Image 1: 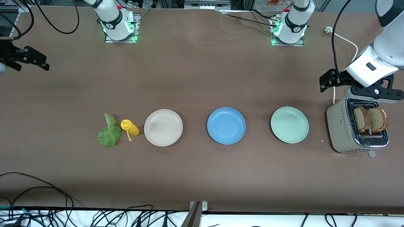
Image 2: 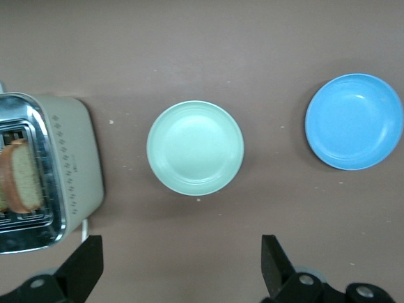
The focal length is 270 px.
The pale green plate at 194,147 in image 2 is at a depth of 0.578 meters.
